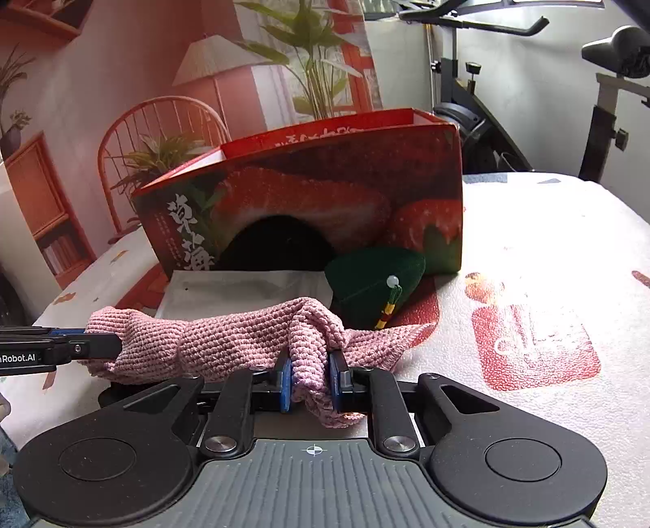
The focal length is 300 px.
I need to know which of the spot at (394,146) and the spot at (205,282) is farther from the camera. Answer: the spot at (205,282)
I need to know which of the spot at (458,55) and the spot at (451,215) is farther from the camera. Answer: the spot at (458,55)
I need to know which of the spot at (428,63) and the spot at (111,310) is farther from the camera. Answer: the spot at (428,63)
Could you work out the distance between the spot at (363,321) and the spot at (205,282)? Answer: 140 mm
